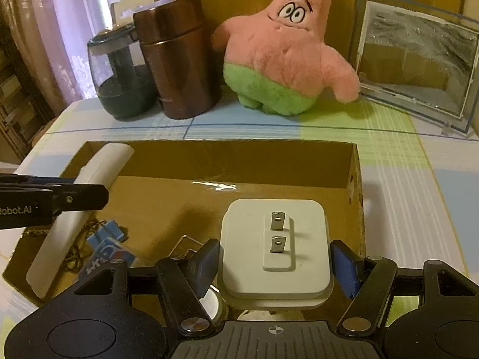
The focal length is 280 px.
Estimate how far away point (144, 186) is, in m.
0.321
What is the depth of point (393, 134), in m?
0.361
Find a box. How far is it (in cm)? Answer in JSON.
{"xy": [175, 189], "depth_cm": 31.5}
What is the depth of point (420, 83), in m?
0.358
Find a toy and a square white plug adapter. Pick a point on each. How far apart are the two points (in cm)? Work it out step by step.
Toy: pixel (279, 64), depth ~ 33.1 cm
Square white plug adapter: pixel (275, 264), depth ~ 11.4 cm
Offset in the image plane ~ 18.1 cm
Depth offset = 33.1 - 11.4 = 21.7 cm
Straight-line distance = sqrt(offset in the image plane**2 + depth offset**2) = sqrt(18.1**2 + 21.7**2) = 28.3 cm
